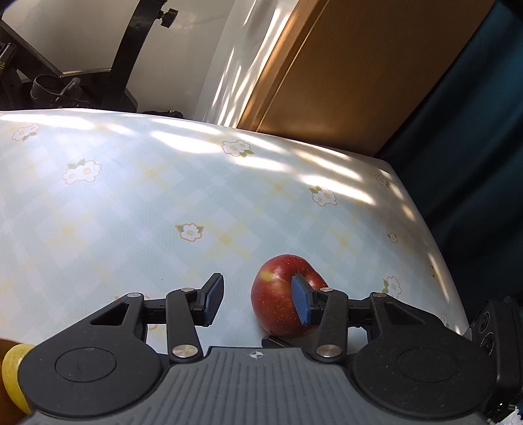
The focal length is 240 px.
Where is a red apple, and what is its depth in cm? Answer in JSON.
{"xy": [271, 300], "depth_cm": 15.7}
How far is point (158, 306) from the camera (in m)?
0.091
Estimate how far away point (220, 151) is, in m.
0.303
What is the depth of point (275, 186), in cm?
30.4
